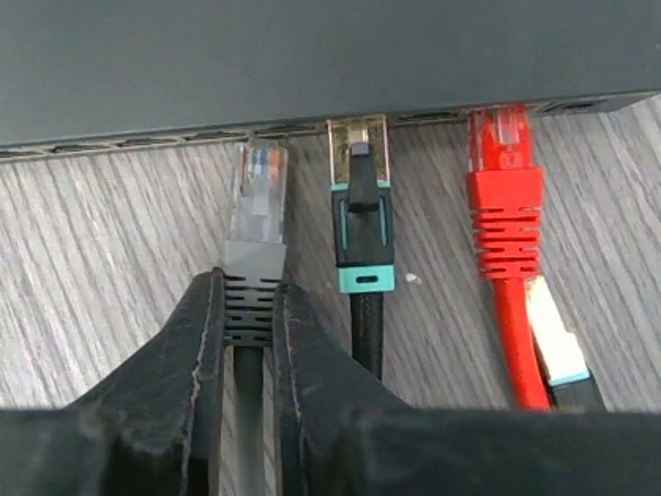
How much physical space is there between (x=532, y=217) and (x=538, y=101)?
0.082 feet

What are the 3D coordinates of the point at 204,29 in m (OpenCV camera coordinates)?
(-0.025, -0.042, 0.129)

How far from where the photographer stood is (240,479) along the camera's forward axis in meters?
0.145

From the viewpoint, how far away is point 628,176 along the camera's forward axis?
15.5cm

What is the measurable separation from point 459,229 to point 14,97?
0.096 m

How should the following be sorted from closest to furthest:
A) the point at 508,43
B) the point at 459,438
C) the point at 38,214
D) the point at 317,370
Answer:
the point at 459,438 < the point at 317,370 < the point at 508,43 < the point at 38,214

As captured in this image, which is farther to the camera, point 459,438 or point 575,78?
point 575,78

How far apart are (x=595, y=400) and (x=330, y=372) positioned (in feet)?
0.265

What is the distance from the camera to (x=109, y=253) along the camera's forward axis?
0.152 m

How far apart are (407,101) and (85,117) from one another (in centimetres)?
6.2

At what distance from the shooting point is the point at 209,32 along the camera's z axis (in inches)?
5.08

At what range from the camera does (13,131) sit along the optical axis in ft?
0.405

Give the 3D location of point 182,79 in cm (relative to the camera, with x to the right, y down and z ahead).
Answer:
(-2.9, -3.3, 13.0)

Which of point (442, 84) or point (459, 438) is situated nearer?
point (459, 438)

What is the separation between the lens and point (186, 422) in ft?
0.244

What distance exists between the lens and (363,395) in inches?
3.44

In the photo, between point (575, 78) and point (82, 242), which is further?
point (82, 242)

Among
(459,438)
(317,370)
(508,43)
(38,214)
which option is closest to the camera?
(459,438)

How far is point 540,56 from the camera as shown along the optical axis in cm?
12.9

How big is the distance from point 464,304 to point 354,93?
0.054 meters

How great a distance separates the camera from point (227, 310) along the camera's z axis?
0.444 ft

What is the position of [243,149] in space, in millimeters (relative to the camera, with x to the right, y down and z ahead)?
(-19, -22, 149)

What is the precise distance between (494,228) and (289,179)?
1.78 inches
